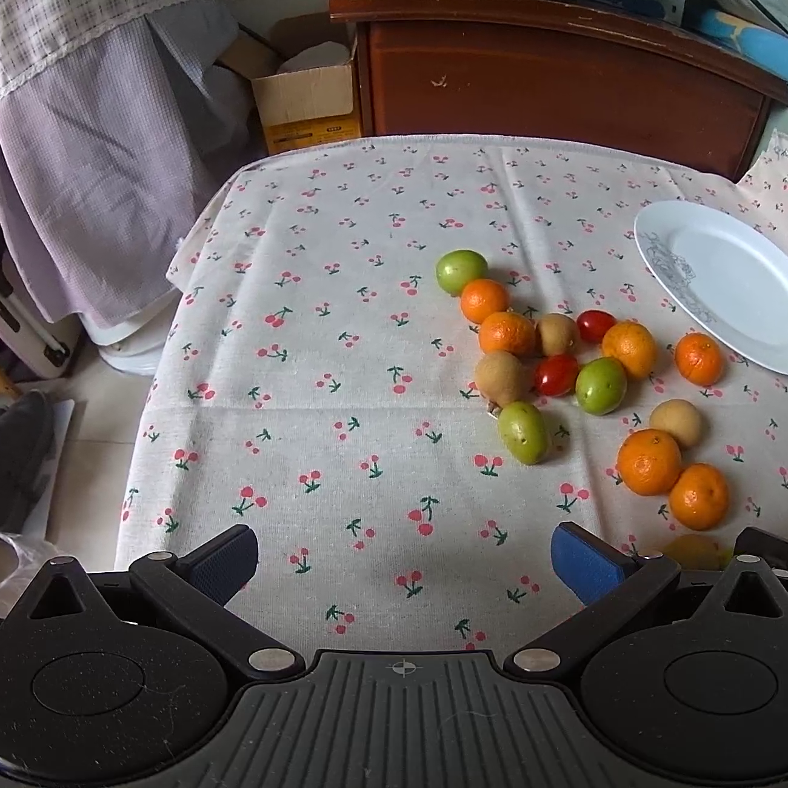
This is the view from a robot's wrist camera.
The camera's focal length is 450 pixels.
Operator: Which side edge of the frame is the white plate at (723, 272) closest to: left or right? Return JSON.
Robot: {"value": "right"}
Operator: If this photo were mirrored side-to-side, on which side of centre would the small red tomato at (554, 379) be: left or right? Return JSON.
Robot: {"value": "left"}
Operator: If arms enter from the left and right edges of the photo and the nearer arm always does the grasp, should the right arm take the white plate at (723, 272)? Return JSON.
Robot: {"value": "yes"}
